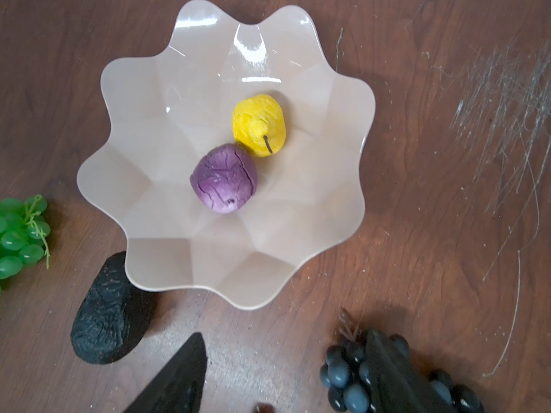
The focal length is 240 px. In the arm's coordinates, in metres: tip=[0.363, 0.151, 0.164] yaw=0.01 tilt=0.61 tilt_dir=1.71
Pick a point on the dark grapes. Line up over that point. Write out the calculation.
Dark grapes: pixel (343, 373)
Spot straight below the gripper: (296, 282)
Error right in the picture ≈ 0.038 m
Error up in the picture ≈ -0.057 m
Picture right, in the arm's axes = (cos(yaw), sin(yaw)) = (cos(0.01), sin(0.01)) = (1.000, 0.010)
Picture up, in the arm's axes = (-sin(yaw), cos(yaw)) = (-0.010, 1.000)
Move = error right × picture right + error up × picture up = 0.038 × (1.000, 0.010) + (-0.057) × (-0.010, 1.000) = (0.039, -0.057) m
Goal = tip + move = (0.363, 0.151) + (0.039, -0.057) = (0.402, 0.094) m
Length of the move = √(0.039² + (-0.057)²) = 0.069 m
Lined up to begin with (within 0.02 m)? 0.069 ≥ 0.02, so no
